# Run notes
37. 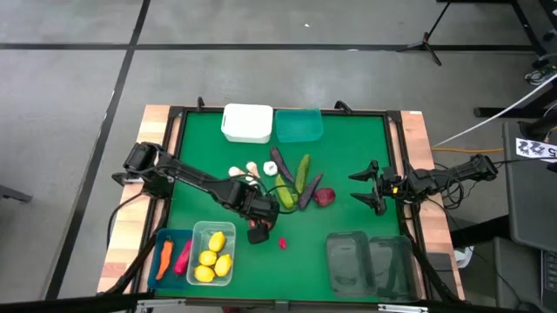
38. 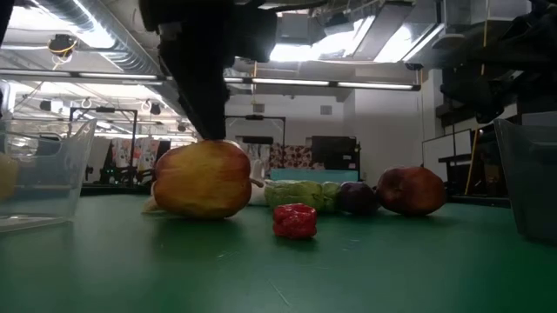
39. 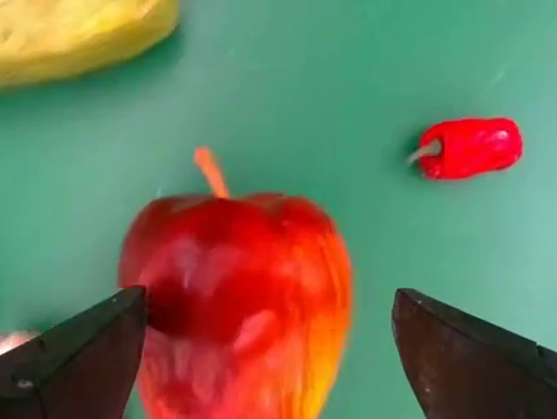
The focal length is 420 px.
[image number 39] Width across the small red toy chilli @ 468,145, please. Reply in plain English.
Side to side, the width of the small red toy chilli @ 468,145 is about 25 mm.
